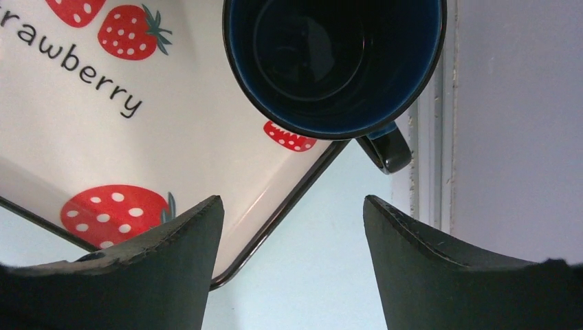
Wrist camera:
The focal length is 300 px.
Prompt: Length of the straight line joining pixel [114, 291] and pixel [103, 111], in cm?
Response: 17.7 centimeters.

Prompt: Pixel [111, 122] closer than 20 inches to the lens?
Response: Yep.

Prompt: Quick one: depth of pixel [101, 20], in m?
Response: 0.182 meters.

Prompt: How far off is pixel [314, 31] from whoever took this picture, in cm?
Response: 19.3 centimeters.

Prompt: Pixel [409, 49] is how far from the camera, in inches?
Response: 5.6 inches.

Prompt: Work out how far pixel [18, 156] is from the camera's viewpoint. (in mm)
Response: 201 millimeters.

